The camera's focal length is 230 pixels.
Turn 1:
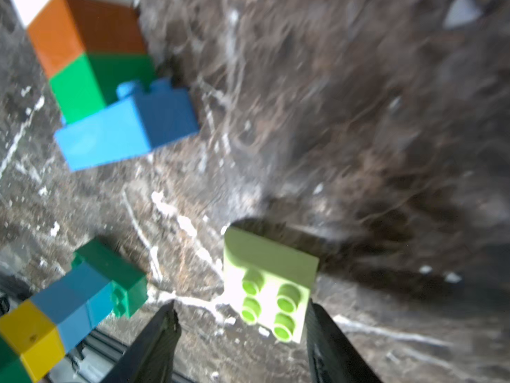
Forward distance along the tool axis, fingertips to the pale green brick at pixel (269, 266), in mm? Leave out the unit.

15

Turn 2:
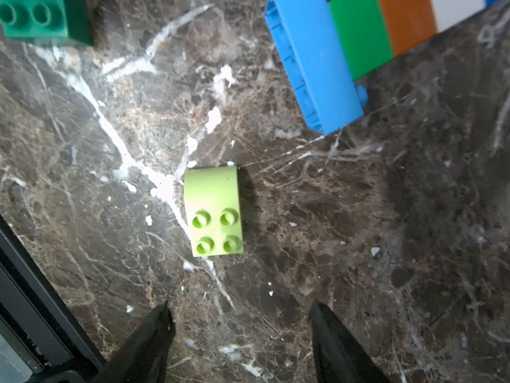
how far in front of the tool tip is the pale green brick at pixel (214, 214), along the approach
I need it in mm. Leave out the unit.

51

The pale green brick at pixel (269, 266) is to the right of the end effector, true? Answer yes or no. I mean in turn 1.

Yes

